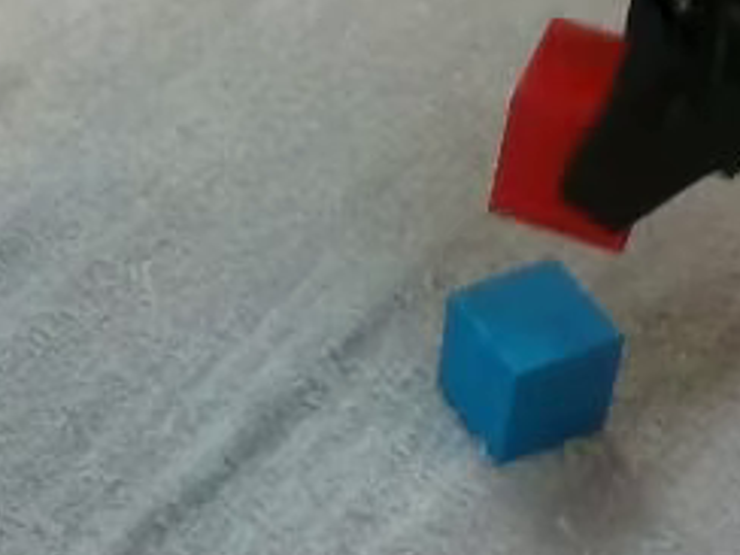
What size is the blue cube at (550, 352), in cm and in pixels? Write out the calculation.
Physical span ≈ 6.1 cm
Edges: (442, 391), (617, 328)
Apparent span = √((617 - 442)² + (391 - 328)²) = 186 px
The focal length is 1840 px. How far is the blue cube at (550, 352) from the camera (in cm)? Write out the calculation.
Depth = focal length × physical span / apparent span = 1840 × 6.1 / 186 = 60.3 cm
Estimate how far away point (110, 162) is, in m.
0.668
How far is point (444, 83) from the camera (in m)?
0.713
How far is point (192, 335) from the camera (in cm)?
61.3
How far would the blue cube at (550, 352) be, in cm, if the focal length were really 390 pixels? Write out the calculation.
Depth = focal length × physical span / apparent span = 390 × 6.1 / 186 = 12.8 cm
